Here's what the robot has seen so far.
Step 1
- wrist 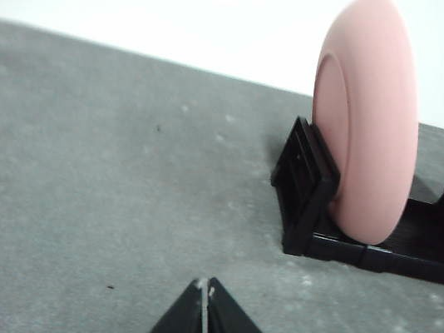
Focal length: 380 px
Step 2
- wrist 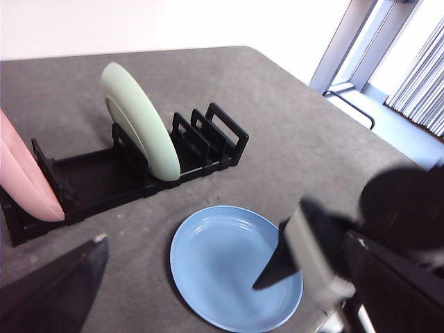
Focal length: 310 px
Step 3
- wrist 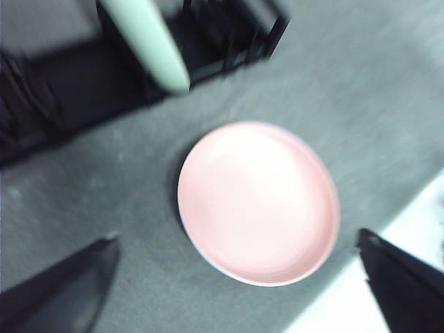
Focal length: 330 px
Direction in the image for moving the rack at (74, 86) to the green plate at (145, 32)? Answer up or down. up
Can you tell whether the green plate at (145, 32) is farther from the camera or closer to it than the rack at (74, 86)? closer
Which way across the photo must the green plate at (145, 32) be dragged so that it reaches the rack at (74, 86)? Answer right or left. left
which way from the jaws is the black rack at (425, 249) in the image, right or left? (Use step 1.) right
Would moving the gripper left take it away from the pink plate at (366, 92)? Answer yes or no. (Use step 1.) Yes.
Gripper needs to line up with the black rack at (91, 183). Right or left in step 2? left
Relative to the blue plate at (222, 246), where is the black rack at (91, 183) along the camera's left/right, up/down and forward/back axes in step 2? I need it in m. left by 0.210, up by 0.098, forward by 0.015
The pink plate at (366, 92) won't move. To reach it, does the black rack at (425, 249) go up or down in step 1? up
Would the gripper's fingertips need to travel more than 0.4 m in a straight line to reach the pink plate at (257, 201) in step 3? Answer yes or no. No.
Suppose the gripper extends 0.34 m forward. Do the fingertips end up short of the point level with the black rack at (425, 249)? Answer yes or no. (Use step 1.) No.
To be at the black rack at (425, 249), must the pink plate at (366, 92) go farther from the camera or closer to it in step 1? farther
